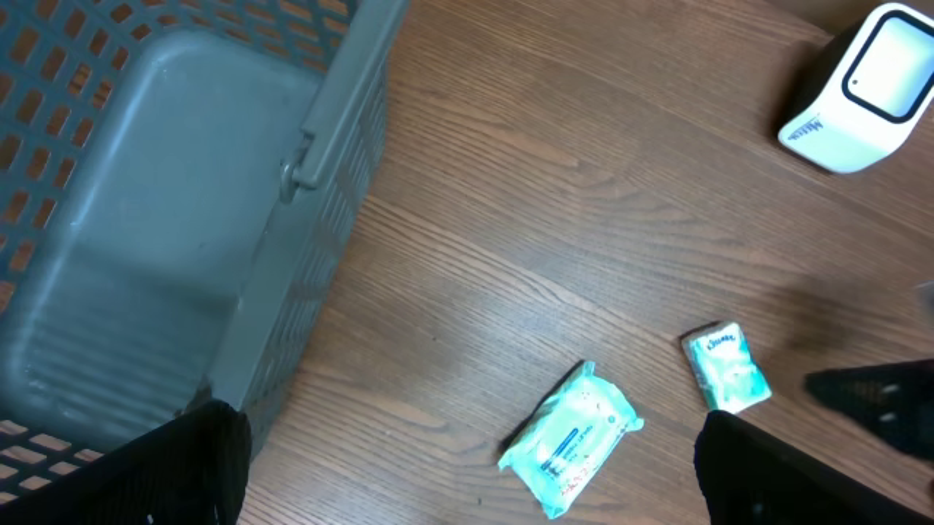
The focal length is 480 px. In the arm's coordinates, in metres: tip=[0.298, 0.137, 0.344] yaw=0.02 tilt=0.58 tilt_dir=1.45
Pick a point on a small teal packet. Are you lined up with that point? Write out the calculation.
Small teal packet: at (559, 451)
Going straight down, the gripper lands at: (433, 344)
Gap right in the picture: about 0.112 m
Gap up in the picture: about -0.092 m
Picture right, in the arm's axes = (cos(yaw), sin(yaw)) = (cos(0.02), sin(0.02)) = (1.000, 0.020)
Picture up, in the arm's axes = (-sin(yaw), cos(yaw)) = (-0.020, 1.000)
Move = gap right * picture right + gap up * picture up = 0.112 * (1.000, 0.020) + (-0.092) * (-0.020, 1.000) = (0.114, -0.090) m
Target = tip + move = (0.298, 0.137) + (0.114, -0.090) = (0.412, 0.047) m
Length of the move = sqrt(0.114^2 + (-0.090)^2) = 0.145 m
Lined up (within 0.02 m)? 0.145 >= 0.02, so no
